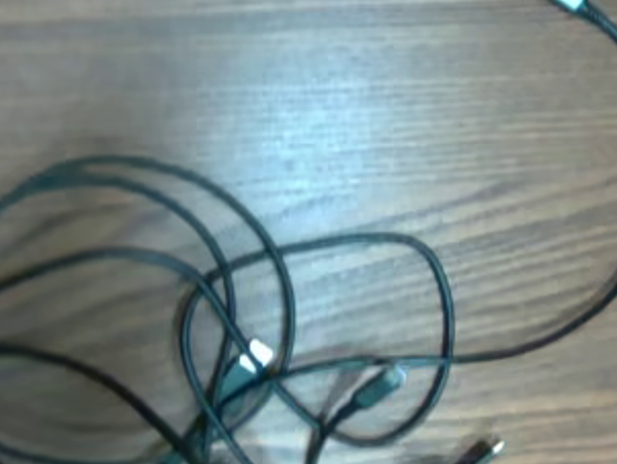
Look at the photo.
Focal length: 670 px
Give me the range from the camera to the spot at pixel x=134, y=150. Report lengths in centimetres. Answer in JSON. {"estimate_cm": 32.1}
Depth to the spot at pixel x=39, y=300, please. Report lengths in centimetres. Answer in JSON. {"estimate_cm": 31.8}
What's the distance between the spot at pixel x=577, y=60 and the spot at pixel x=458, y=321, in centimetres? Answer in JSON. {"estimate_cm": 15.4}
